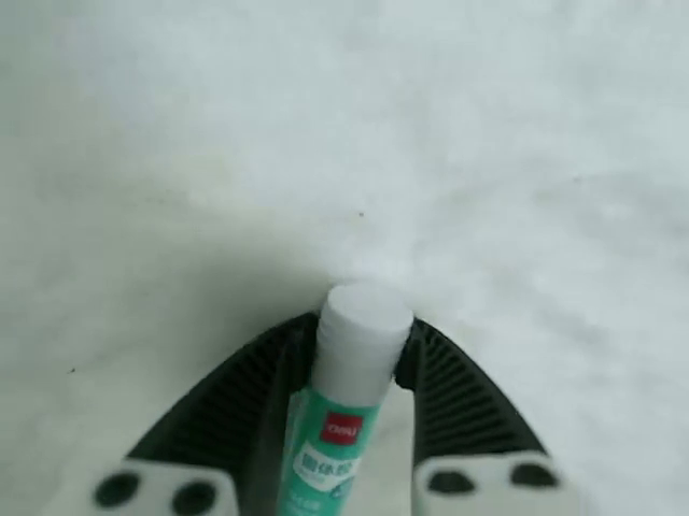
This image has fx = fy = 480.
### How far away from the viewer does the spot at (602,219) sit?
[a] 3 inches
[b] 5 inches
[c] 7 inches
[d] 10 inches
b

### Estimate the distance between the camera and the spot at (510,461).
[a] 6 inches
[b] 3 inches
b

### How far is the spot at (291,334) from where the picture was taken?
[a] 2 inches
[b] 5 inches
b

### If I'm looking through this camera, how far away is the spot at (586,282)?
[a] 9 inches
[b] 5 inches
b

